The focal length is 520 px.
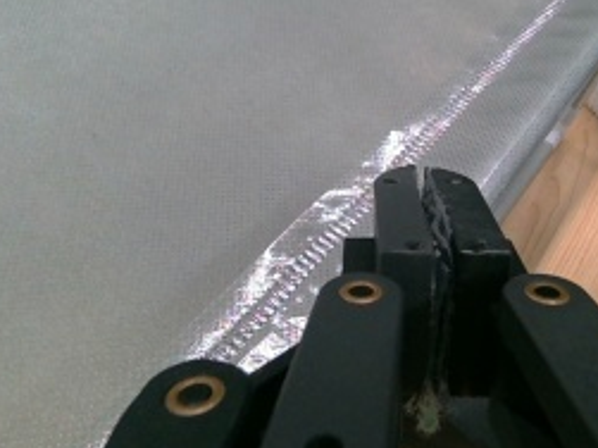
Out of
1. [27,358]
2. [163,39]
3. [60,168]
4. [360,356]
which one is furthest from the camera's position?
[163,39]

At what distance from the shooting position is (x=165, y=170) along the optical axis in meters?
0.132

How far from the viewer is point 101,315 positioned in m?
0.112

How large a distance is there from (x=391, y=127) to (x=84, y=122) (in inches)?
3.15

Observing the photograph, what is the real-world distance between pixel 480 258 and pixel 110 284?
7.8 cm

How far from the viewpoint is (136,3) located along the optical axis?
16.3cm

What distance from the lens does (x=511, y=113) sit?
141 mm

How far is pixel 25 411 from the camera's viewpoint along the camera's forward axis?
10.3 cm

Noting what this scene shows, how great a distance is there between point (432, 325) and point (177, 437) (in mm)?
43

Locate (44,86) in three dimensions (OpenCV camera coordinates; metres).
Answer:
(-0.066, -0.036, 0.145)

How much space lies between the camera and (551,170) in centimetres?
37.7

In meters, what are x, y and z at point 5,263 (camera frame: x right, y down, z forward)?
(-0.061, 0.008, 0.118)

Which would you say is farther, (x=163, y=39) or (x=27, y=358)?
(x=163, y=39)

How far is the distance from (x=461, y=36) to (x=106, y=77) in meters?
0.108

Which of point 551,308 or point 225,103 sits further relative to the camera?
point 225,103

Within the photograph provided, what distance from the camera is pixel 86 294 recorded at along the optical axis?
115mm

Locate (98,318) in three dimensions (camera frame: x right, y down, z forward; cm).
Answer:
(-4.0, 1.9, 11.2)

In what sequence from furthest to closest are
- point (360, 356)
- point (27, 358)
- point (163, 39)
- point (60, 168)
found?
point (163, 39)
point (60, 168)
point (27, 358)
point (360, 356)

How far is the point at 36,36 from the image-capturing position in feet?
0.506

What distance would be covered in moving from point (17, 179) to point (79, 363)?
4.9cm

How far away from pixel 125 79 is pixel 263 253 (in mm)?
66

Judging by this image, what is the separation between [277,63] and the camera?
0.501ft

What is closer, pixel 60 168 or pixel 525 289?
pixel 525 289
